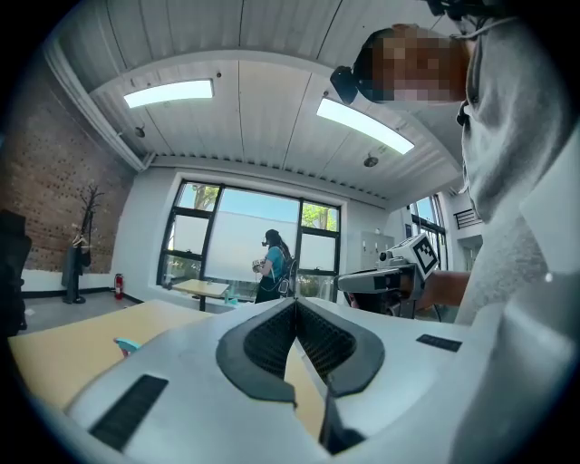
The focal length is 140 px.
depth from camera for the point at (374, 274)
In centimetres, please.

That's 17.8 centimetres.

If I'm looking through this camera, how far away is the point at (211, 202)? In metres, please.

Maybe 2.510 metres.

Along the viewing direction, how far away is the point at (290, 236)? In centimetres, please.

The point at (290, 236) sits about 278.5 centimetres away.

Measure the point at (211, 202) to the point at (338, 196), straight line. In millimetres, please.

roughly 2659 millimetres

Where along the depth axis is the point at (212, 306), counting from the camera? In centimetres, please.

Close to 183.4 centimetres.

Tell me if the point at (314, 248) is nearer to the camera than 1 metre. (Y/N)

N.

